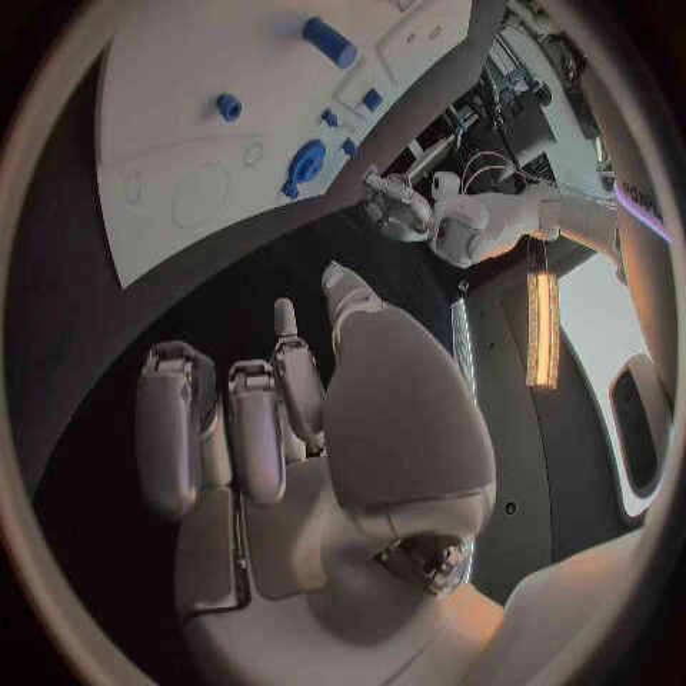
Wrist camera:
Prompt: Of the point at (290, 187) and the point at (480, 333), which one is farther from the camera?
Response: The point at (480, 333)

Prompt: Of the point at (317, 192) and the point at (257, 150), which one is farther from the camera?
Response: The point at (317, 192)

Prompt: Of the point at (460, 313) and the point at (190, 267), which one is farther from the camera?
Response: The point at (460, 313)

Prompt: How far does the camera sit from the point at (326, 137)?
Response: About 0.213 m

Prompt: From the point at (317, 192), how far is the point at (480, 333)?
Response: About 2.438 m

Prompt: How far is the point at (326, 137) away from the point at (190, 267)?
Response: About 0.238 m

